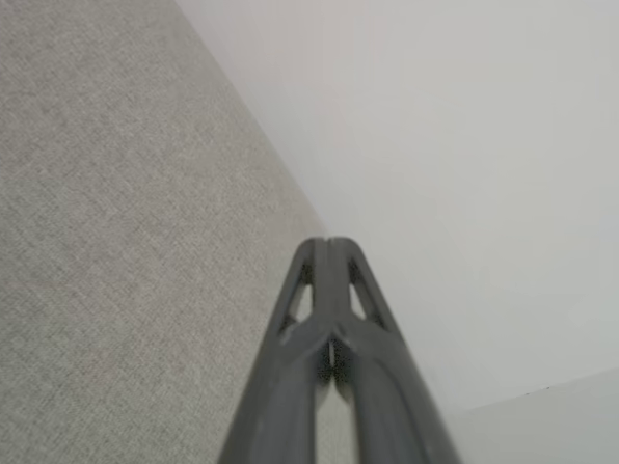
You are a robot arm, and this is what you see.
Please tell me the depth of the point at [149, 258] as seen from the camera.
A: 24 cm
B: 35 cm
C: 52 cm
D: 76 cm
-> A
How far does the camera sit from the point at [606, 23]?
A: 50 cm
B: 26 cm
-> A
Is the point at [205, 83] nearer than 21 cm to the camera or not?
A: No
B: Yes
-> A
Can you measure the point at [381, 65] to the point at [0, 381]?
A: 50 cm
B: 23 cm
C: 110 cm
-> A
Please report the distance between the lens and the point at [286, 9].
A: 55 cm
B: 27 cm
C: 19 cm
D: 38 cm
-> A
